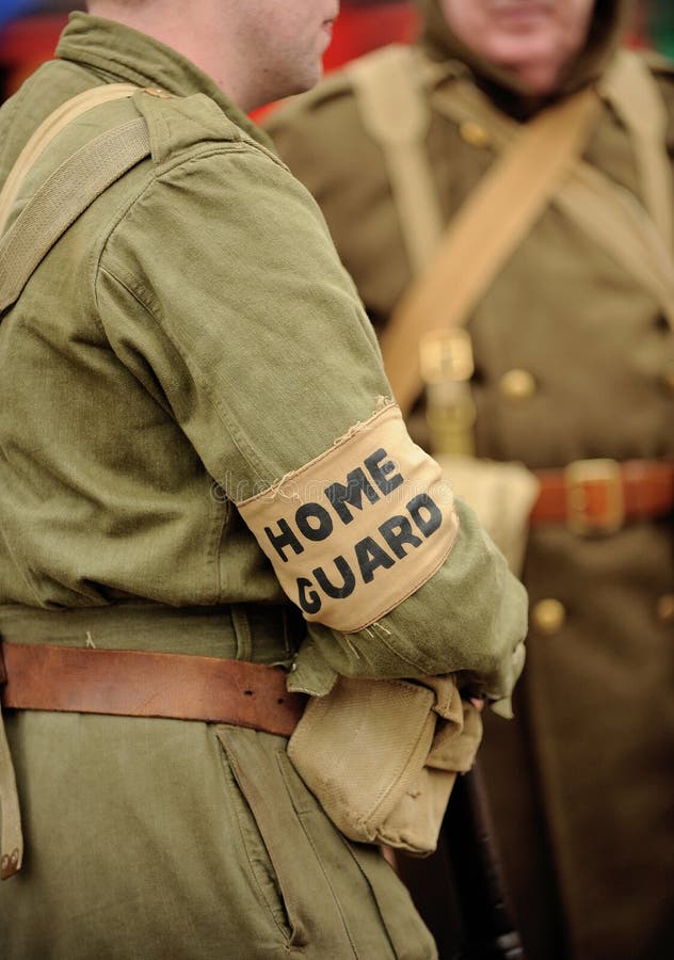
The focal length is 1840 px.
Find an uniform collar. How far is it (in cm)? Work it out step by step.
Location: (142, 63)
Edge pixels: (65, 29), (268, 138)
Apparent size = sqrt((268 - 65)^2 + (138 - 29)^2) = 230 px
Actual size ≈ 13.9 cm
Distance from the camera = focal length * actual size / apparent size = 1840 * 13.9 / 230 = 111.2 cm
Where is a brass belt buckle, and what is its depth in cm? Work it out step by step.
Location: (594, 496)
Edge pixels: (592, 460), (596, 532)
Apparent size = sqrt((596 - 592)^2 + (532 - 460)^2) = 72 px
Actual size ≈ 6.8 cm
Distance from the camera = focal length * actual size / apparent size = 1840 * 6.8 / 72 = 173.8 cm
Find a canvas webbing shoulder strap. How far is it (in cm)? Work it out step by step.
Location: (486, 235)
Edge pixels: (390, 382), (589, 91)
Apparent size = sqrt((589 - 390)^2 + (382 - 91)^2) = 353 px
Actual size ≈ 33.1 cm
Distance from the camera = focal length * actual size / apparent size = 1840 * 33.1 / 353 = 172.5 cm
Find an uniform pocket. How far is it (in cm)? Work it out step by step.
Location: (256, 848)
Edge pixels: (218, 733), (288, 940)
Apparent size = sqrt((288 - 218)^2 + (940 - 733)^2) = 219 px
Actual size ≈ 12.7 cm
Distance from the camera = focal length * actual size / apparent size = 1840 * 12.7 / 219 = 106.7 cm
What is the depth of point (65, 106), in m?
1.090
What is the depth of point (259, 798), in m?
1.073
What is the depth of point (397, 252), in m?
1.730
